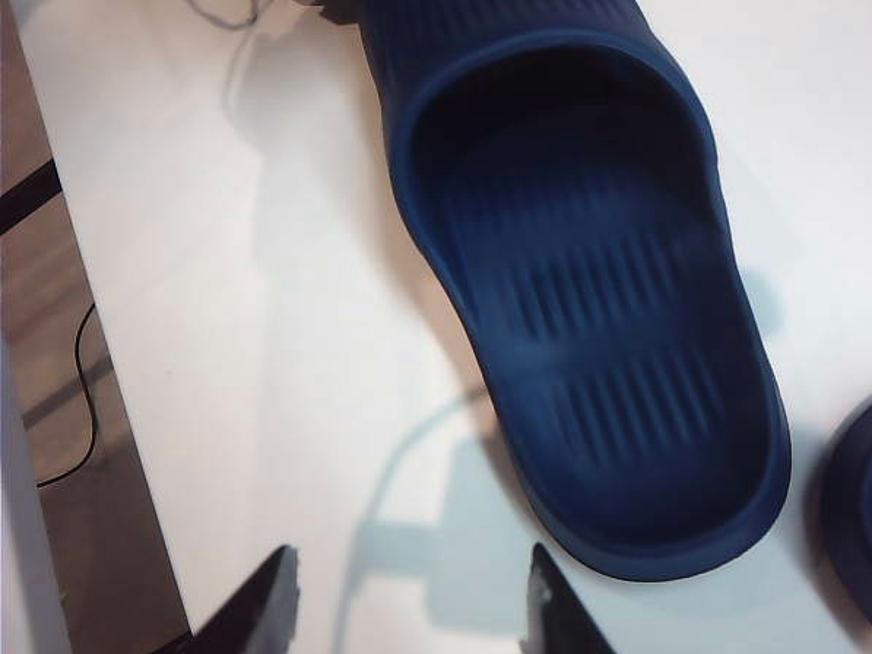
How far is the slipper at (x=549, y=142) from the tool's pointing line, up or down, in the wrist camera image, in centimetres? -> 0.3 cm up
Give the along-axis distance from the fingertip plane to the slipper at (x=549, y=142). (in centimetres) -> 18.0 cm
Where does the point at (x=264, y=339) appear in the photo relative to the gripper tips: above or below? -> Above
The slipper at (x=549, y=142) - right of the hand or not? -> Yes
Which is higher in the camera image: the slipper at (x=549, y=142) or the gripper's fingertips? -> The slipper at (x=549, y=142)
